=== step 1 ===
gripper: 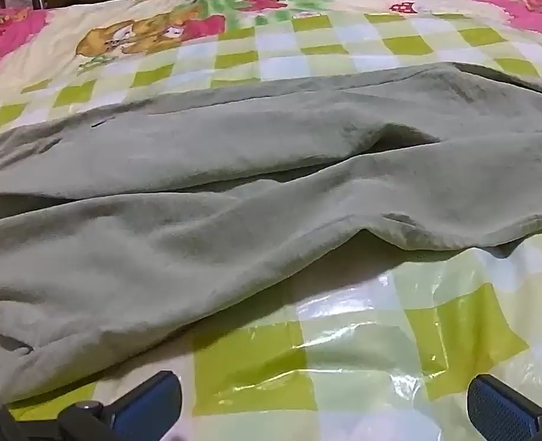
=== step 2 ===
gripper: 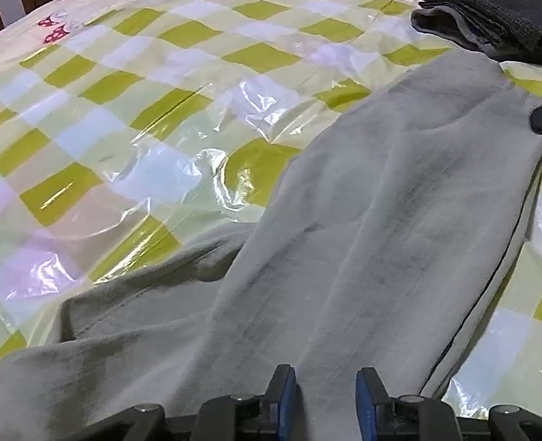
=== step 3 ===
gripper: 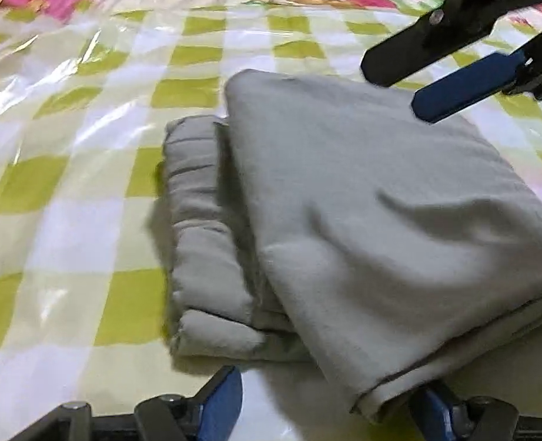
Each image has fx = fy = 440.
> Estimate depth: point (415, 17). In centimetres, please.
Roughly 63.6 cm
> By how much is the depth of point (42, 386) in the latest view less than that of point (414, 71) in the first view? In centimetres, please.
28.2 cm
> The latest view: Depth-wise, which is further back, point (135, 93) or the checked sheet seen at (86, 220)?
Point (135, 93)
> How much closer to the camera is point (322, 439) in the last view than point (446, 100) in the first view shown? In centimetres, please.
25.6 cm
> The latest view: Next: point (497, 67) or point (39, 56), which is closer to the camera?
Point (497, 67)
